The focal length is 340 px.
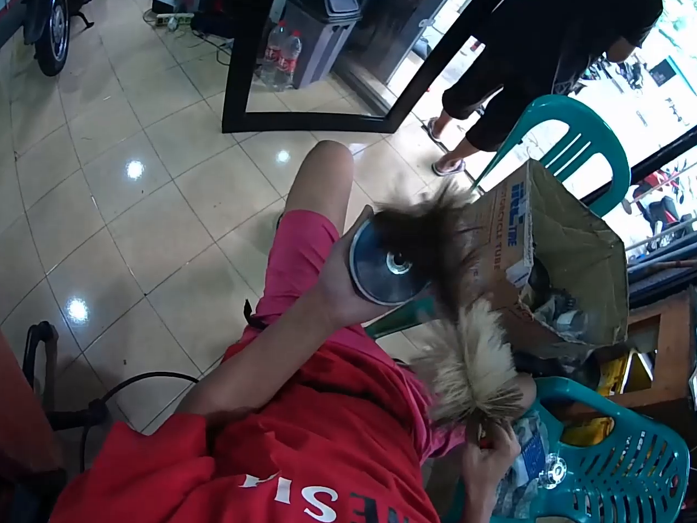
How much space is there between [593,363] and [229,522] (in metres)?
1.681

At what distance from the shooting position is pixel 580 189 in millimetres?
2746

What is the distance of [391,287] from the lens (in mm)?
420

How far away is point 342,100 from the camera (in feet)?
5.161

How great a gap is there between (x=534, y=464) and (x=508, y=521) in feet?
0.699

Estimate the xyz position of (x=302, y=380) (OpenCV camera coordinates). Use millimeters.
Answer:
(-61, 147, 400)

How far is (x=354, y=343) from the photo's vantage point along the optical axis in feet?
1.574

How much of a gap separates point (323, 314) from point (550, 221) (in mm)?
737

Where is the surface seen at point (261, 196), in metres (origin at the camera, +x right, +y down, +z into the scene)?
(-0.332, -0.241, 1.230)

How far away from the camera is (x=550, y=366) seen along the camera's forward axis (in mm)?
1229

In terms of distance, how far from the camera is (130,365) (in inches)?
34.46

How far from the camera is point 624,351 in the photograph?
1.193 m

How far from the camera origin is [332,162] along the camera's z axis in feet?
2.122

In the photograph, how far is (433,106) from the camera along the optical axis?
189.5cm

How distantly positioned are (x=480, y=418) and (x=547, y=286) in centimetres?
67.3

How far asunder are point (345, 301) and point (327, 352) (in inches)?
4.06

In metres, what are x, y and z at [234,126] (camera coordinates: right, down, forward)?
(-0.475, -0.526, 1.219)

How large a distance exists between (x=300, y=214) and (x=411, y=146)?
4.075ft

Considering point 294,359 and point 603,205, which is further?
point 603,205

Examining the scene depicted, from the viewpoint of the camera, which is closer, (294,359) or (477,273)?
(294,359)
